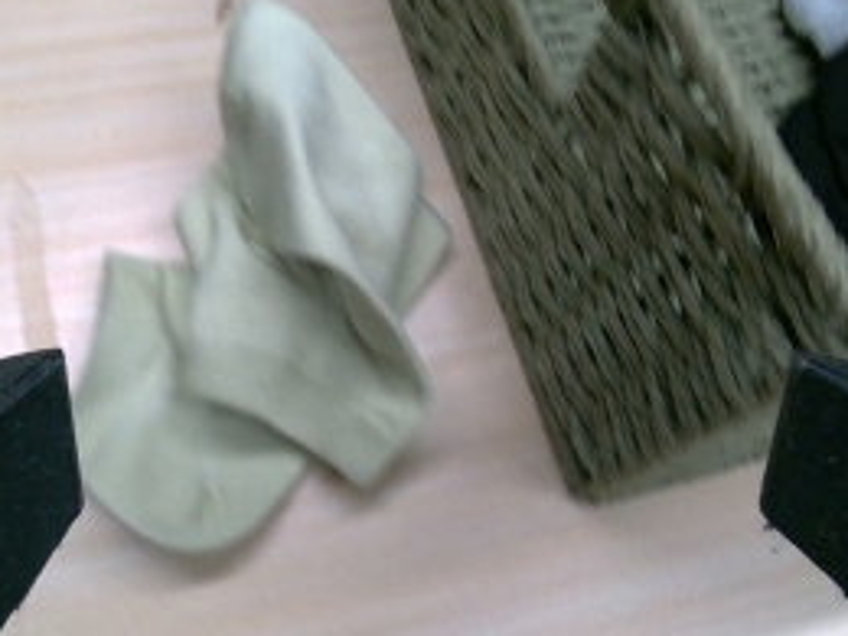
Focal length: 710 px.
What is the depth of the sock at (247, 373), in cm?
21.9
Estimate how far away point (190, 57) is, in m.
0.265
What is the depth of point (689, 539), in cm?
21.8
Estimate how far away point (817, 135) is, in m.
0.262
